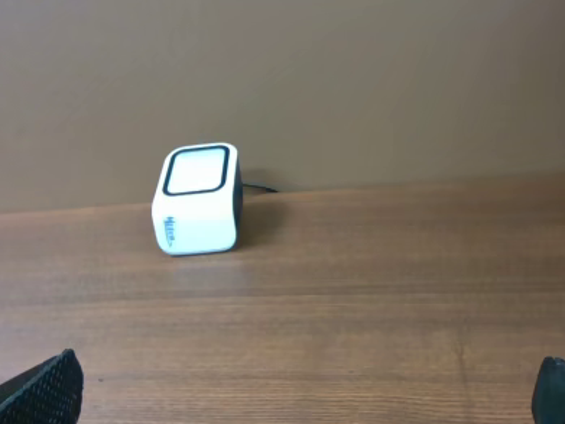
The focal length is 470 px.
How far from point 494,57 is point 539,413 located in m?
0.529

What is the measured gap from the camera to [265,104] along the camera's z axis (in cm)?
59.5

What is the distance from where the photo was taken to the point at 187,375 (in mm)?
362

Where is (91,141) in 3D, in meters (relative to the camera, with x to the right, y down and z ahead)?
(-0.259, -0.097, 0.652)

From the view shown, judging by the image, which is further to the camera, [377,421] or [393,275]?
[393,275]

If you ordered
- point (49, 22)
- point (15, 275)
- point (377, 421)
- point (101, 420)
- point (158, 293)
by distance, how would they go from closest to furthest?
point (377, 421), point (101, 420), point (158, 293), point (15, 275), point (49, 22)

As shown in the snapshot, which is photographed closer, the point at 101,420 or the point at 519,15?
the point at 101,420

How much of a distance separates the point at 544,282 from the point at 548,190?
19.2 cm

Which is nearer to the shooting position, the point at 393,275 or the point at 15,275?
the point at 393,275

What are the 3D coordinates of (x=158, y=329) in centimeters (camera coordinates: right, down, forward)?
(-10.8, 10.2, 41.7)

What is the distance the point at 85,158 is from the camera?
666 millimetres

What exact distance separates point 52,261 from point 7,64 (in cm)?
26.9

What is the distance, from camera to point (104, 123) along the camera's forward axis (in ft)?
2.094

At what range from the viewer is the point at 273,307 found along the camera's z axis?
422mm

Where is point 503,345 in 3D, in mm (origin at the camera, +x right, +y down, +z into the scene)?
(164, 98, 338)

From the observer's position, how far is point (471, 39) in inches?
20.66

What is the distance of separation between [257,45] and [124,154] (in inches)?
9.42

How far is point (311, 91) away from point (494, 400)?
0.404 metres

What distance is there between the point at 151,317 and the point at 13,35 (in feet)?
1.379

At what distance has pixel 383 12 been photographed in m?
0.525

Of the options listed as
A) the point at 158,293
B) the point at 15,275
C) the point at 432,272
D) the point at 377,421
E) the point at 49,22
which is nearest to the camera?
the point at 377,421

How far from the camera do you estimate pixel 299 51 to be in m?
0.559

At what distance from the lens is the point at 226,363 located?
1.203ft
